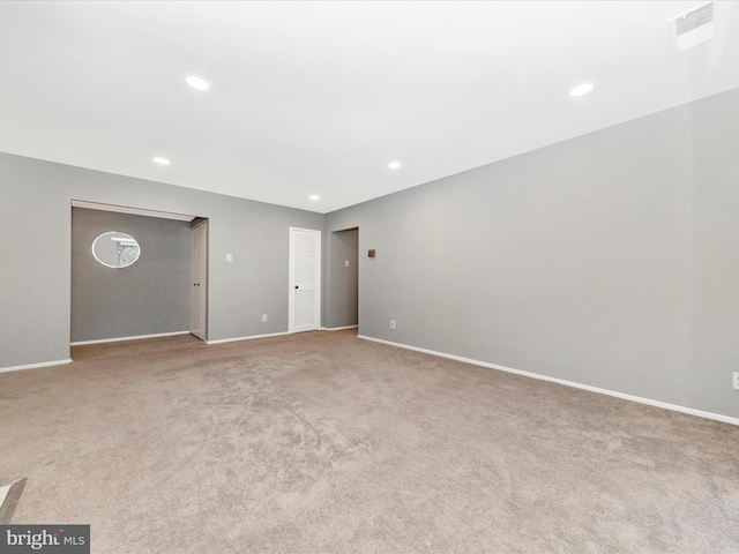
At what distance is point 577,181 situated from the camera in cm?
302

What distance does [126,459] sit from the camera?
1824 mm

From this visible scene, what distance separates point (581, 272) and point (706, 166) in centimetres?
120

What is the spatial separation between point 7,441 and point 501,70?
14.2ft

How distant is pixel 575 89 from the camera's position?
228 centimetres

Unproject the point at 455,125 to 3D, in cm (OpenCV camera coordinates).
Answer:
(83, -146, 279)

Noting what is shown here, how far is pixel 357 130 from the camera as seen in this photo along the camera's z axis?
2.89 metres

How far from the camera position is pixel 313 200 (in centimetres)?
540

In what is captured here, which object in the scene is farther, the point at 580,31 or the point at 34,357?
the point at 34,357

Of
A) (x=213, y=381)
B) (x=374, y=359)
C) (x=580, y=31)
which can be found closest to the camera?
(x=580, y=31)

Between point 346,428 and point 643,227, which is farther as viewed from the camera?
point 643,227

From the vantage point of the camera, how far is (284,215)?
5.86 m

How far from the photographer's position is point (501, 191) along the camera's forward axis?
142 inches

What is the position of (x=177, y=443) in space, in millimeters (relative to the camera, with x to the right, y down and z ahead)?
(-1326, 1150, 2002)

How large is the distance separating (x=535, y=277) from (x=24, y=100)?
5088 millimetres

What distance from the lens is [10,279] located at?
3.49 metres

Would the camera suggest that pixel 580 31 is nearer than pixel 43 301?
Yes

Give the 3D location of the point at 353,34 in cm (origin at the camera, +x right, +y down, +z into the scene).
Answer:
(-9, -148, 176)

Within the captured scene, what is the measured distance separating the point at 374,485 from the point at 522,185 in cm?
339

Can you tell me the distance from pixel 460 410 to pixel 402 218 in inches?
124

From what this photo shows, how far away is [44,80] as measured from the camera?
2.19m

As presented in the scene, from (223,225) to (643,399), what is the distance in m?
5.99

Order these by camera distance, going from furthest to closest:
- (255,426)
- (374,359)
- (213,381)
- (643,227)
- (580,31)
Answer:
(374,359) → (213,381) → (643,227) → (255,426) → (580,31)
